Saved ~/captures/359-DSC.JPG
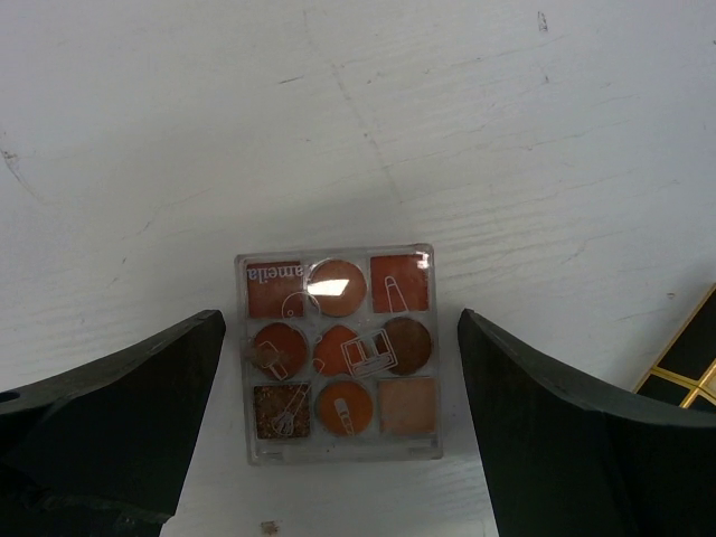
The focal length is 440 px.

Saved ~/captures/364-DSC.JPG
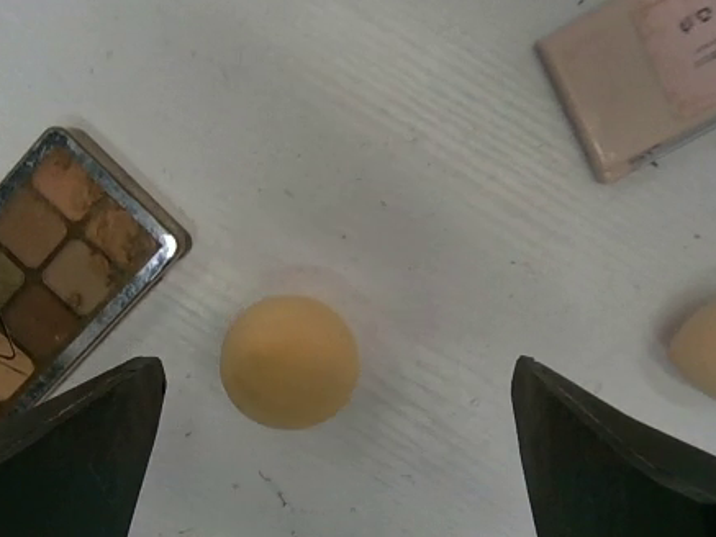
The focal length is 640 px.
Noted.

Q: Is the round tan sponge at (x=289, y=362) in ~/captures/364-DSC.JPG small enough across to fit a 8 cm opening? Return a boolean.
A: true
